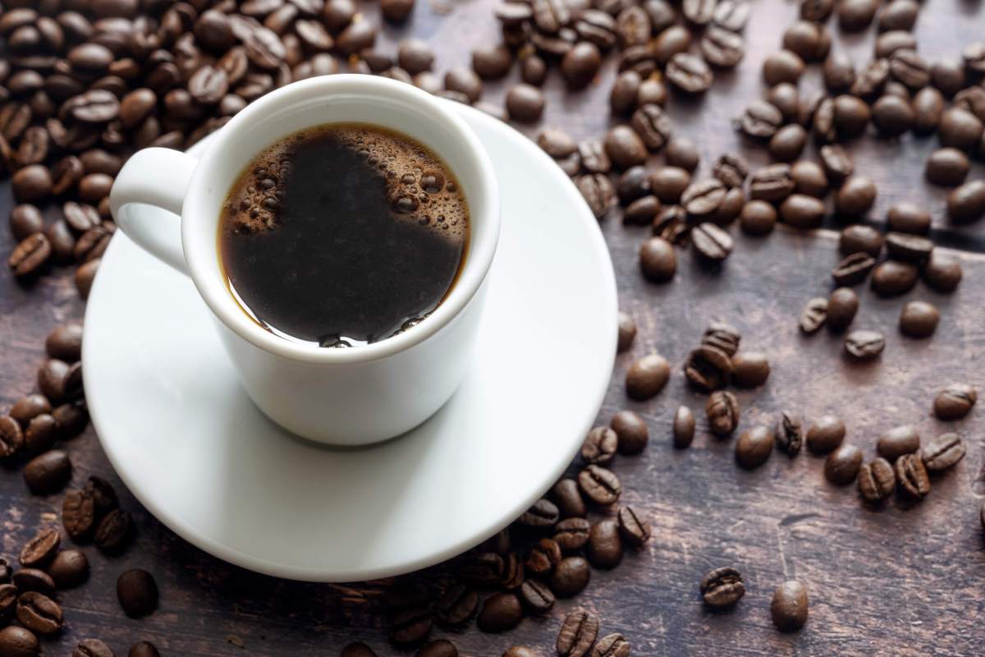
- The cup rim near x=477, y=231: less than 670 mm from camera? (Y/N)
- Y
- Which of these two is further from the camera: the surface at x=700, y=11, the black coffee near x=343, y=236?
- For the surface at x=700, y=11 versus the black coffee near x=343, y=236, the deeper object is the surface at x=700, y=11.
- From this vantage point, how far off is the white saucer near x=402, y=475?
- The image puts the white saucer near x=402, y=475 at a depth of 340 mm.
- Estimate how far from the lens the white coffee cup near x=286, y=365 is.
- The camera is separated from the white coffee cup near x=286, y=365 by 301 mm.
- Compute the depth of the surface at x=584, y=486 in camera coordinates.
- In camera coordinates, the surface at x=584, y=486 has a depth of 387 mm.
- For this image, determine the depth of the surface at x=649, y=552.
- The surface at x=649, y=552 appears at a camera distance of 385 mm.
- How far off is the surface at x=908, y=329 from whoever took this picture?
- The surface at x=908, y=329 is at a depth of 409 mm.
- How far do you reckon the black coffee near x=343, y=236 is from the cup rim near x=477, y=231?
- The straight-line distance between the black coffee near x=343, y=236 and the cup rim near x=477, y=231 is 32 mm.
